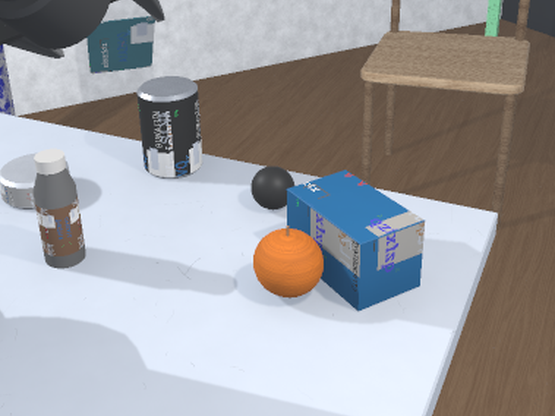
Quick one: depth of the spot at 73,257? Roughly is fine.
It's about 741 mm away.
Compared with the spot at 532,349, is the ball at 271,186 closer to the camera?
yes
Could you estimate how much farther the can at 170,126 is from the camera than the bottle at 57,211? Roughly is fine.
The can at 170,126 sits 152 mm further back.
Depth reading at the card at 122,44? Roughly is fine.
Depth: 578 mm.
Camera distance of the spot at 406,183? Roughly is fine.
It's about 2557 mm away.
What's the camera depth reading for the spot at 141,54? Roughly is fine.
Around 602 mm.
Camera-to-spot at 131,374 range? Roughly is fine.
619 mm.
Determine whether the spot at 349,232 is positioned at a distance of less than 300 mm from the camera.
no
